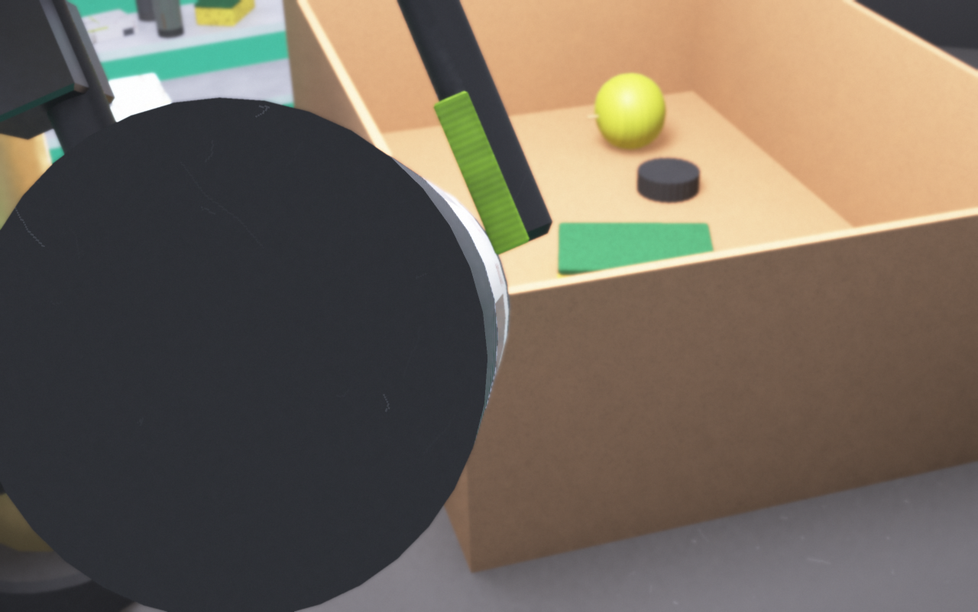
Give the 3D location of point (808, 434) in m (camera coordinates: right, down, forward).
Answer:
(0.178, 0.072, 0.709)

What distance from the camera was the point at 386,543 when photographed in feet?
0.480

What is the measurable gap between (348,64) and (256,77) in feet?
4.334

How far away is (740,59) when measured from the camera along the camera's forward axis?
1.153 meters

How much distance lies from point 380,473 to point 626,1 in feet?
3.628

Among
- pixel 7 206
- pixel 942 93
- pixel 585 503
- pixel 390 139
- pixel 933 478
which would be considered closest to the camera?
pixel 7 206

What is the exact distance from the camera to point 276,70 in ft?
8.028

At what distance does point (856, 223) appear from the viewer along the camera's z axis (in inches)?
39.56

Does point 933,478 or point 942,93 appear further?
point 942,93

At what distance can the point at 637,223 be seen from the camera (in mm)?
957

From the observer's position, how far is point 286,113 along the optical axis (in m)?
0.145

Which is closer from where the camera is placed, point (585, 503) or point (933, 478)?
point (585, 503)

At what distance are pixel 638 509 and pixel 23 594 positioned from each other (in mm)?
323

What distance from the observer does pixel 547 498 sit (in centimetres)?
67.7

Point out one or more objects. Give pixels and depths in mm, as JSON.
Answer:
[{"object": "cap", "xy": [668, 180], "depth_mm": 1052}]

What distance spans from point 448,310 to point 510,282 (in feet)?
2.643

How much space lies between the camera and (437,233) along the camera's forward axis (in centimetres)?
14.5

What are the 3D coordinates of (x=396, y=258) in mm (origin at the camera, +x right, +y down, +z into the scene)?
(-11, -5, 145)
